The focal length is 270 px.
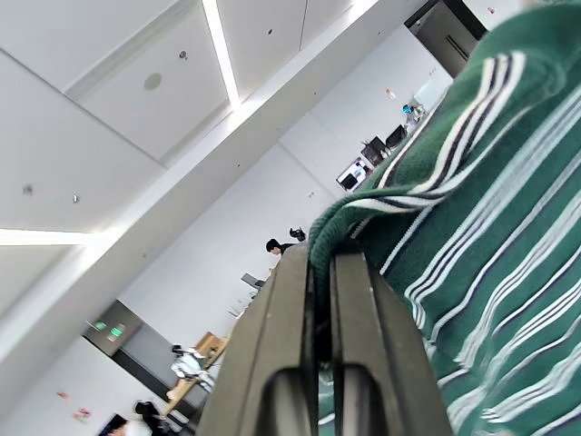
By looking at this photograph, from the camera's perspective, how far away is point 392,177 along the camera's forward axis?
0.297 ft

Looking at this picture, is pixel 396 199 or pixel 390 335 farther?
pixel 396 199

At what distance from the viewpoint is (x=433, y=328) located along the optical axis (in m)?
0.128

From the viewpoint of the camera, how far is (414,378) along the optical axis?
54 millimetres

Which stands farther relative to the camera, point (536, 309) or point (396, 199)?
point (536, 309)

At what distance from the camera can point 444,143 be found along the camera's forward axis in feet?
0.292

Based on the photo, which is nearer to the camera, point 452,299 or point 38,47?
point 452,299

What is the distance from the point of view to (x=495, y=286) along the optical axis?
0.129m

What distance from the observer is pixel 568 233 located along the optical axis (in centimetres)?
12.9

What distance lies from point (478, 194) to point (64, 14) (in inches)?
83.23

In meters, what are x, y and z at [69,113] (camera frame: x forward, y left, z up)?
(1.768, 1.491, 0.771)

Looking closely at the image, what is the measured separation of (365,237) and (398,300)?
35 mm

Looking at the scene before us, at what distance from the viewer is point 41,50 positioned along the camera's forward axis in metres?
1.410

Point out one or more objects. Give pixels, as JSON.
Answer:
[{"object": "long ceiling light strip", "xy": [222, 50]}]

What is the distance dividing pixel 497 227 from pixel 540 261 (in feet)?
0.123

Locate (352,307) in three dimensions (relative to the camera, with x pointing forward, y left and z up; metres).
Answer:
(0.062, -0.012, -0.017)

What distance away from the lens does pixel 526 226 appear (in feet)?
0.400

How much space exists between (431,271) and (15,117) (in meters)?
2.313
